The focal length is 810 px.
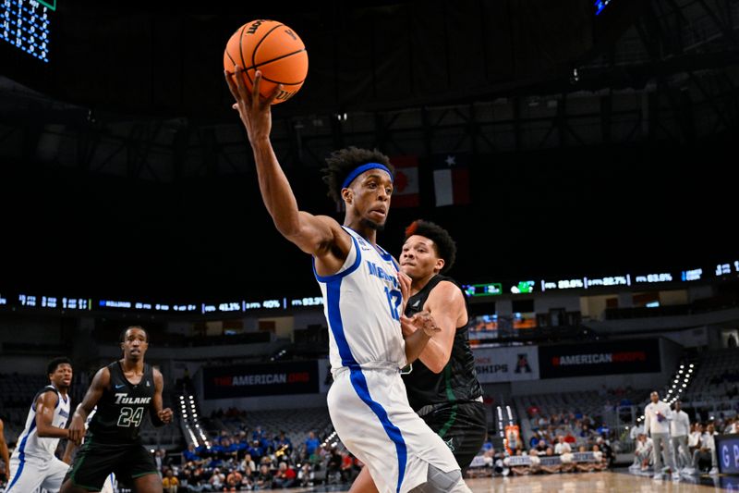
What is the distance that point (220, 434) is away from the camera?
31484mm

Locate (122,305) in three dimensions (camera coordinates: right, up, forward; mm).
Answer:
(-11502, -2752, 37781)

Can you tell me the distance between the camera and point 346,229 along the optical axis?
373cm

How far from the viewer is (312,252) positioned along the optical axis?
3.50 metres

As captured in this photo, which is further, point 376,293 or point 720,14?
point 720,14

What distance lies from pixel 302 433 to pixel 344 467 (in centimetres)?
797

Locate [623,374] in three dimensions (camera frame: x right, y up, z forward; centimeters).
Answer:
(1050, -528, 3362)

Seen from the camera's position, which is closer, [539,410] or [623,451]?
[623,451]

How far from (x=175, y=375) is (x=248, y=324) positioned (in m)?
5.38

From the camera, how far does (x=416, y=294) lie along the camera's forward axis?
5.07 m

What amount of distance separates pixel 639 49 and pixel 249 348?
22.1 meters

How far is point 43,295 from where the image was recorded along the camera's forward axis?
35344mm

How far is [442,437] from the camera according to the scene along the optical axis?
4766 mm

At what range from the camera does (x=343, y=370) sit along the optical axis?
366cm

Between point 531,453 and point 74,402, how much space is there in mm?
18673

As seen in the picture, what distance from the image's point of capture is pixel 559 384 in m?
34.3

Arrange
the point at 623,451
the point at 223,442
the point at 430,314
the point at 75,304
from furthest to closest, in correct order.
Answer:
the point at 75,304
the point at 223,442
the point at 623,451
the point at 430,314

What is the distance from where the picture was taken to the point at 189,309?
130ft

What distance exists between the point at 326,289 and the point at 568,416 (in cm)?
2706

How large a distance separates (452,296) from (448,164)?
31.7 meters

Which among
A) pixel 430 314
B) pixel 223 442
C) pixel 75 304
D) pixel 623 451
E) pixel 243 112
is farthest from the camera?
pixel 75 304

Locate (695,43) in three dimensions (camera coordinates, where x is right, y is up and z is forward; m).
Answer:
(12.20, 7.62, 30.42)
